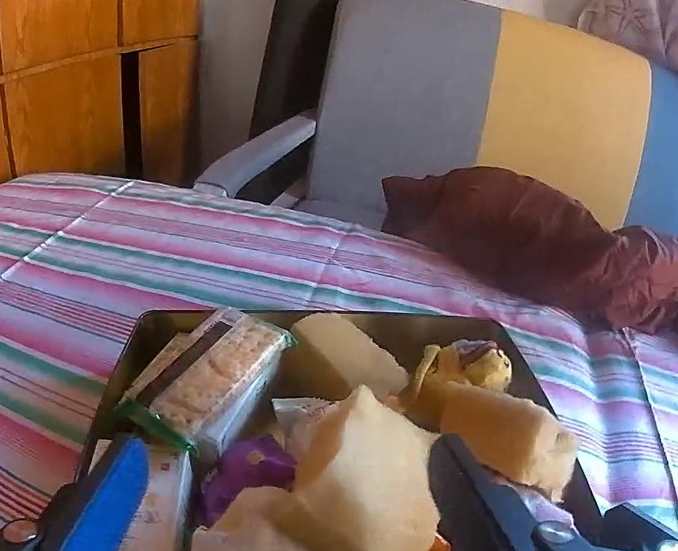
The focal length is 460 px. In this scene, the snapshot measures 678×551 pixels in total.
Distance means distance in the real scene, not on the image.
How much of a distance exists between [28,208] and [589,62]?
110.2cm

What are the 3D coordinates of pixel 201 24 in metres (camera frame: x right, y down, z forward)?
(-0.407, -0.798, 1.238)

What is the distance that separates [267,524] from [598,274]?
1.292 ft

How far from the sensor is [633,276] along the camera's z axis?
0.397 metres

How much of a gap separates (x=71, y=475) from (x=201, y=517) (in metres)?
0.099

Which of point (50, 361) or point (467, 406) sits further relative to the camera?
point (50, 361)

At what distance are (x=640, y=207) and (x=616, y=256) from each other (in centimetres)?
64.3

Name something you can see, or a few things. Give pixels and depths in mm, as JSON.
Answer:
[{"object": "small yellow plush toy", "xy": [470, 367], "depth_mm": 290}, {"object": "cracker pack", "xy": [217, 381], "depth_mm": 230}, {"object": "yellow sponge", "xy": [373, 500], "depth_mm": 147}, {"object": "chair", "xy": [484, 107], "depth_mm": 915}, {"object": "purple wrapper", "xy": [239, 463], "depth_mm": 215}, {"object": "dark metal tray", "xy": [482, 329], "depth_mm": 340}]

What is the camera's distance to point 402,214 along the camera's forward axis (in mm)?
721

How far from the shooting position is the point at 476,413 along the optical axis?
0.771ft

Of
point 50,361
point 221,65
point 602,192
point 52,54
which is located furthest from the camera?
point 221,65

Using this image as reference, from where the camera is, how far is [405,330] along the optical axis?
1.108ft

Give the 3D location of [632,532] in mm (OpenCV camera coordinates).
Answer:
(98, 78, 108)

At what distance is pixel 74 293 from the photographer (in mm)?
384

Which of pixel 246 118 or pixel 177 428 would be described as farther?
pixel 246 118

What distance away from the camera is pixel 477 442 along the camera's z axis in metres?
0.224

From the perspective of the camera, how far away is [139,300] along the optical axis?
1.278 feet

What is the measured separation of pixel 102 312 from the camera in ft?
1.203
